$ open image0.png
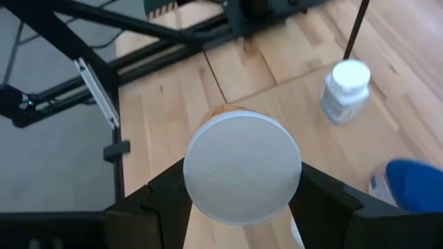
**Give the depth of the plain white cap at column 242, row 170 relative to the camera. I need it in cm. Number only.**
8.2

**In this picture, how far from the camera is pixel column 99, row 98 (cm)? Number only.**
46.6

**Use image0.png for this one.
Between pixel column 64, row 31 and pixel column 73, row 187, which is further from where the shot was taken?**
pixel column 73, row 187

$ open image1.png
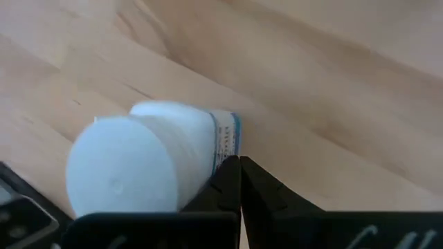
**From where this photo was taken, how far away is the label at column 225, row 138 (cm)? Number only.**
11.4

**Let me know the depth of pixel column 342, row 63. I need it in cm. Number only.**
11.8

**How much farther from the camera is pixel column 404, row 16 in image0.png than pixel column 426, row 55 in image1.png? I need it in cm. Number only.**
30.4

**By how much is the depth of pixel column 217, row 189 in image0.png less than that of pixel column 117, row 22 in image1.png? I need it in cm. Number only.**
7.4

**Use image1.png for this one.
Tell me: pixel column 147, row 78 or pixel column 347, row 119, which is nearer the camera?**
pixel column 347, row 119

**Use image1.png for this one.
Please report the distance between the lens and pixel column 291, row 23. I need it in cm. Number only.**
12.5

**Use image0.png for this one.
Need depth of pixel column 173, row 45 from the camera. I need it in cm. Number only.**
52.7

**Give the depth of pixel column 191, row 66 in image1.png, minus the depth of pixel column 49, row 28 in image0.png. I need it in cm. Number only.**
-23.9

